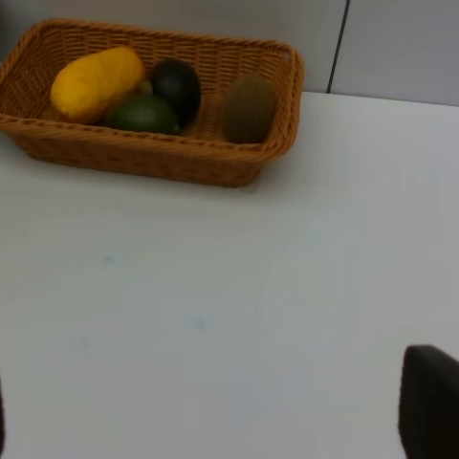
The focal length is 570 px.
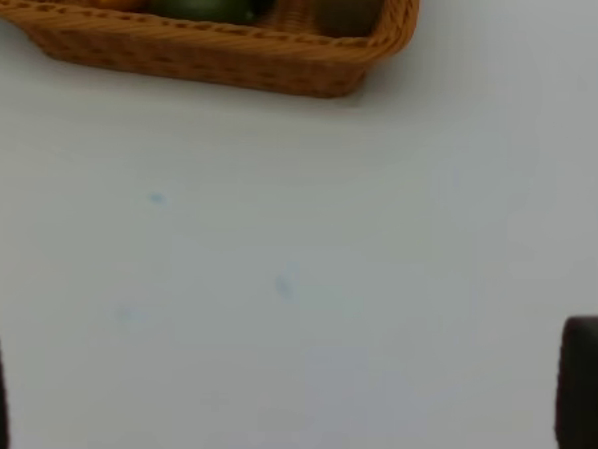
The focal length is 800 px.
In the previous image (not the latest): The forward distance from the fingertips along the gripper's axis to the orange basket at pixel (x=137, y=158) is 16.6 inches.
